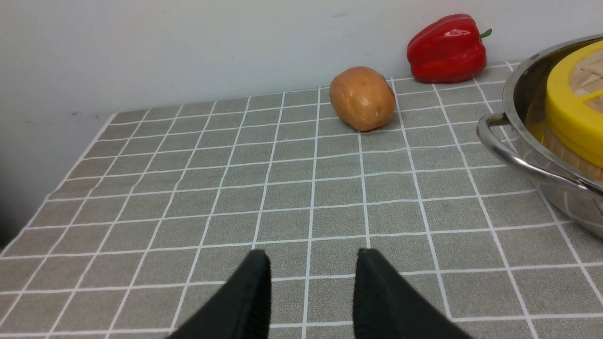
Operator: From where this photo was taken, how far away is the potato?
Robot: 17.2 inches
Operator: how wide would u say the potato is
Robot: 2.5 inches
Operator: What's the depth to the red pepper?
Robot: 19.7 inches
